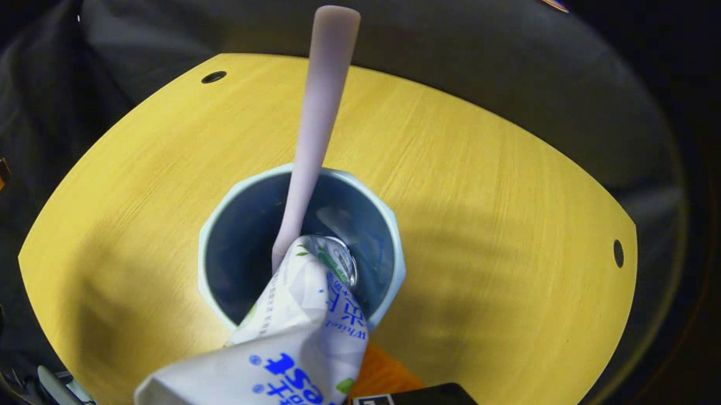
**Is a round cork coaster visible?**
No.

**yellow desktop visible?**
Yes.

